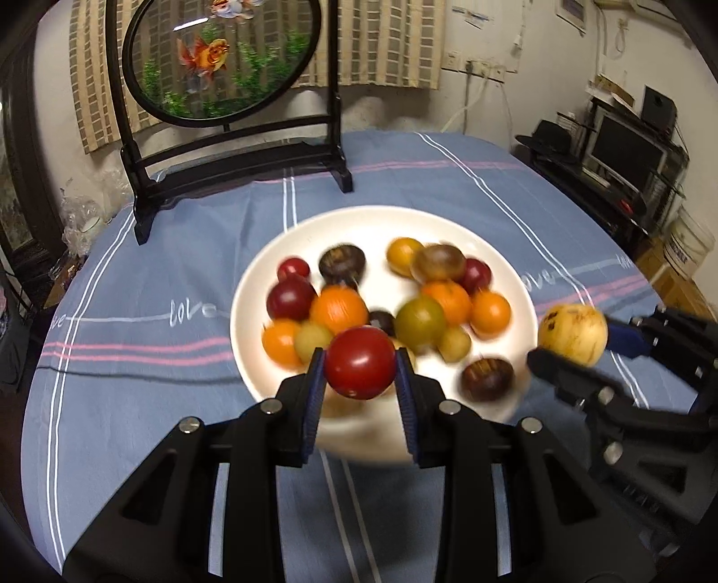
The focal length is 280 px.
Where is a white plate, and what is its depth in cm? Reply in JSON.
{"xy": [382, 224], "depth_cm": 30.1}
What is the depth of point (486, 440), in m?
0.061
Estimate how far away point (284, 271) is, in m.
0.236
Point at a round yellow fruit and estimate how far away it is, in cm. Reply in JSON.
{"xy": [573, 333], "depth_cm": 9.5}
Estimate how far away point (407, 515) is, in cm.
13.1
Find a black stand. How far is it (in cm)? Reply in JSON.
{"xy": [239, 166], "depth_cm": 38.5}
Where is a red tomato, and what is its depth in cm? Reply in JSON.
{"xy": [360, 362], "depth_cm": 10.3}
